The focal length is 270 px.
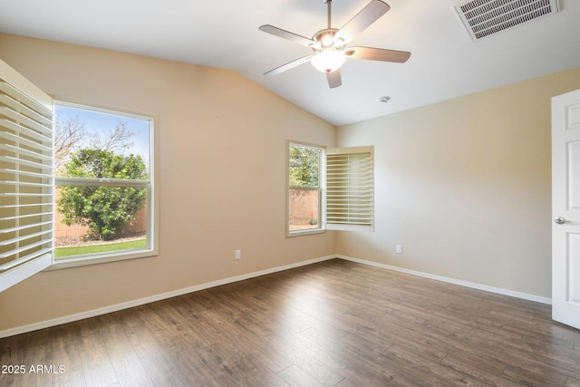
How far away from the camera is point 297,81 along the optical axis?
12.0 ft

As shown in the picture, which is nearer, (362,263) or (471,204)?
(471,204)

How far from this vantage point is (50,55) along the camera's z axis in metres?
2.51

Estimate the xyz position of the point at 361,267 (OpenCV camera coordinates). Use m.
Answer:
(1.19, 1.25, 4.47)

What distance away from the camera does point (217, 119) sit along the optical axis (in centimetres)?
357

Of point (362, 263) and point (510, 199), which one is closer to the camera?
point (510, 199)

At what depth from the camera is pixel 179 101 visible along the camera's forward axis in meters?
3.27

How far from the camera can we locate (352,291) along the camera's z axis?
3.39m

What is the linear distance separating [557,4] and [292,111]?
3.12m

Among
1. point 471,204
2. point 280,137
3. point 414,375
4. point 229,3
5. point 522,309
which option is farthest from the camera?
point 280,137

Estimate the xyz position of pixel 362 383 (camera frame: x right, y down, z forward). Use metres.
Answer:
(0.47, 1.25, 1.75)

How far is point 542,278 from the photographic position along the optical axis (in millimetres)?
3033

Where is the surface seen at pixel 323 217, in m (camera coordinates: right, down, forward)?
(0.64, 0.44, 4.99)

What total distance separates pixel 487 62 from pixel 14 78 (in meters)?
4.08

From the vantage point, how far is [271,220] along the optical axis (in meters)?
4.17

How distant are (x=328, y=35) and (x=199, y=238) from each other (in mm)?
2693

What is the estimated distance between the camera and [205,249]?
11.4ft

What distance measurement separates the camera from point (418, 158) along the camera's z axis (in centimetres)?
406

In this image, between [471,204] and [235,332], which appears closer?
[235,332]

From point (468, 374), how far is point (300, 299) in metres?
1.71

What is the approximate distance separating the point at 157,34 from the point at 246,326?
2.93m

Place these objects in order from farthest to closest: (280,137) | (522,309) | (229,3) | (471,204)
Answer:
(280,137) → (471,204) → (522,309) → (229,3)

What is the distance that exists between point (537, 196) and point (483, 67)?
1599 millimetres
